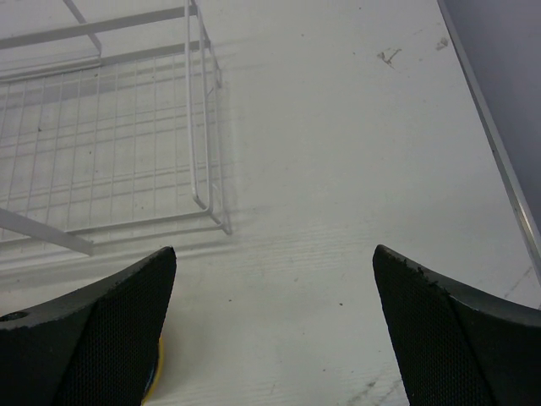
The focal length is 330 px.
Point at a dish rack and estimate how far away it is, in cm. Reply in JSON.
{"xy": [110, 139], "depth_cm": 46.7}
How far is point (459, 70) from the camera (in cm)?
45.7
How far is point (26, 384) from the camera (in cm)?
6.3
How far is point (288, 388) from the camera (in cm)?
35.0
